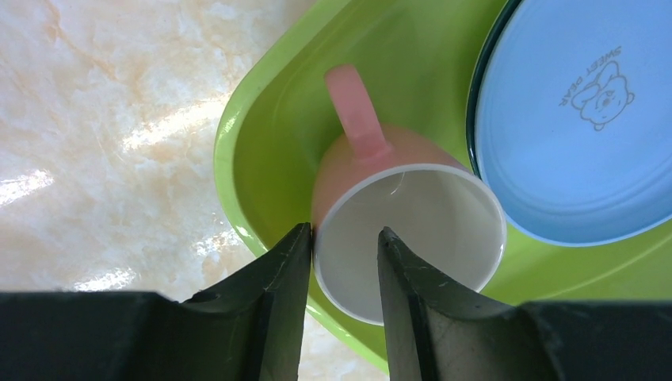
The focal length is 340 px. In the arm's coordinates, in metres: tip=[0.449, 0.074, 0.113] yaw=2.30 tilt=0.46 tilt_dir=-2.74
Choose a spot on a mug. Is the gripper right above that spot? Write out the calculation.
Mug: pixel (386, 166)
Spot straight below the gripper: (320, 164)
Offset right in the image ≈ 0.015 m
Offset up in the image ≈ 0.036 m
Image right, in the arm's axes = (cos(yaw), sin(yaw)) = (cos(2.30), sin(2.30)) = (-0.666, 0.746)
Image up, in the arm's axes = (-sin(yaw), cos(yaw)) = (-0.746, -0.666)
Move = offset right × image right + offset up × image up = 0.015 × (-0.666, 0.746) + 0.036 × (-0.746, -0.666) = (-0.037, -0.013) m
New position = tip + move = (0.449, 0.074) + (-0.037, -0.013) = (0.412, 0.061) m
Distance to move = √((-0.037)² + (-0.013)²) = 0.039 m
Lined up (within 0.02 m)? 0.039 ≥ 0.02, so no
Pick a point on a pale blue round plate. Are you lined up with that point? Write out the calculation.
Pale blue round plate: pixel (570, 118)
Spot straight below the gripper: (320, 164)
Offset right in the image ≈ 0.164 m
Offset up in the image ≈ 0.030 m
Image right, in the arm's axes = (cos(yaw), sin(yaw)) = (cos(2.30), sin(2.30)) = (-0.666, 0.746)
Image up, in the arm's axes = (-sin(yaw), cos(yaw)) = (-0.746, -0.666)
Move = offset right × image right + offset up × image up = 0.164 × (-0.666, 0.746) + 0.030 × (-0.746, -0.666) = (-0.132, 0.102) m
New position = tip + move = (0.449, 0.074) + (-0.132, 0.102) = (0.317, 0.176) m
Distance to move = √((-0.132)² + 0.102²) = 0.167 m
Lined up (within 0.02 m)? 0.167 ≥ 0.02, so no
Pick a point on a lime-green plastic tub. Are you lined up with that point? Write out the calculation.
Lime-green plastic tub: pixel (411, 41)
Spot straight below the gripper: (320, 164)
Offset right in the image ≈ 0.056 m
Offset up in the image ≈ 0.076 m
Image right, in the arm's axes = (cos(yaw), sin(yaw)) = (cos(2.30), sin(2.30)) = (-0.666, 0.746)
Image up, in the arm's axes = (-sin(yaw), cos(yaw)) = (-0.746, -0.666)
Move = offset right × image right + offset up × image up = 0.056 × (-0.666, 0.746) + 0.076 × (-0.746, -0.666) = (-0.094, -0.009) m
New position = tip + move = (0.449, 0.074) + (-0.094, -0.009) = (0.355, 0.065) m
Distance to move = √((-0.094)² + (-0.009)²) = 0.094 m
Lined up (within 0.02 m)? 0.094 ≥ 0.02, so no
